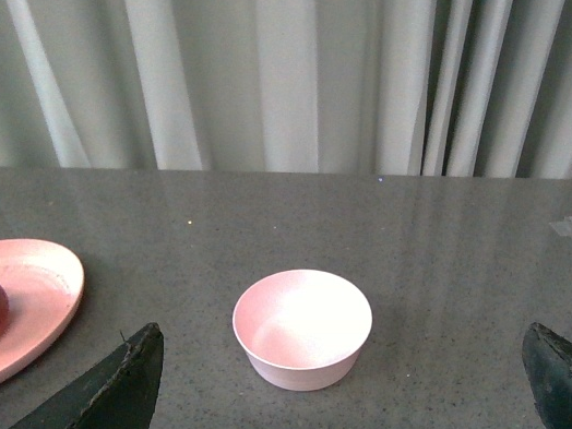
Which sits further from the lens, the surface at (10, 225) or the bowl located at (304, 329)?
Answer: The surface at (10, 225).
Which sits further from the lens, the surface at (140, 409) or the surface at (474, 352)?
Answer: The surface at (474, 352).
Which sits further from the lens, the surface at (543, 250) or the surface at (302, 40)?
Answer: The surface at (302, 40).
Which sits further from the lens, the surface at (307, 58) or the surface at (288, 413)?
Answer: The surface at (307, 58).
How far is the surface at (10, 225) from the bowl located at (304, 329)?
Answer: Approximately 18.1 in.
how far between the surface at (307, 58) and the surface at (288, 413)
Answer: Approximately 19.1 in.
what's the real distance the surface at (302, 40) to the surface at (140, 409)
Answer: Approximately 24.1 in.
